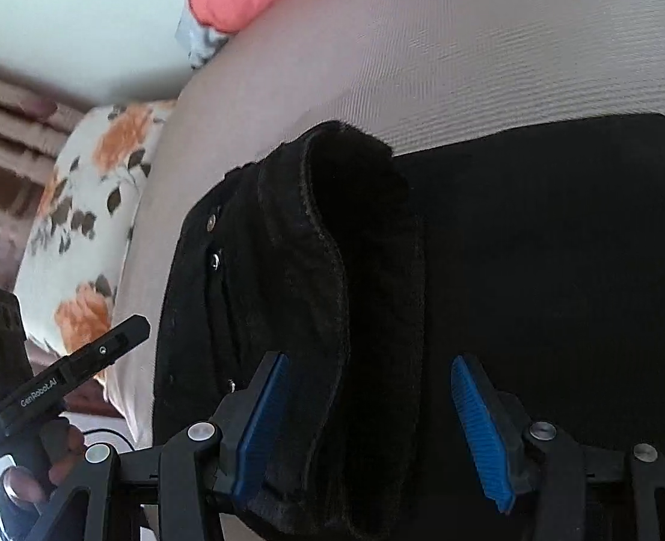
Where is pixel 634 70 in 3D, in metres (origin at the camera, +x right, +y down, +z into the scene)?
(0.120, -0.082, 0.097)

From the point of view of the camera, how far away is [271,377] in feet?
0.34

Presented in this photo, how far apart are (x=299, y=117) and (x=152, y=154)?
1.744ft

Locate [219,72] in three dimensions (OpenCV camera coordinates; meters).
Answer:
(-0.177, -0.295, 0.487)

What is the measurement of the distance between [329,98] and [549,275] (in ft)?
0.66

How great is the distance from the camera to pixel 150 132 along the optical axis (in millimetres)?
672

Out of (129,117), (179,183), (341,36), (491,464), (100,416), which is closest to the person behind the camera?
(491,464)

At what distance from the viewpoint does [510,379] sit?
4.46 inches

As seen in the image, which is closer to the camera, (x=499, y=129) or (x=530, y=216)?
(x=530, y=216)

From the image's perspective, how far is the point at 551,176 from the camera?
0.12 metres

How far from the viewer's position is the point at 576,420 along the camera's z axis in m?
0.09

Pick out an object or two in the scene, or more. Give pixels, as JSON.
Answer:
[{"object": "waistband", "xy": [347, 277]}]

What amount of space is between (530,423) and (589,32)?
0.546ft

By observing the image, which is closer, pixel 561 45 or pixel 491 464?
pixel 491 464

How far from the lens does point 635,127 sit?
3.72 inches

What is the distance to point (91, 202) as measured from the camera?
0.65 m

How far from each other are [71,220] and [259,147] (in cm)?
61.1

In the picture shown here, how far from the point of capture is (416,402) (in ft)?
0.45
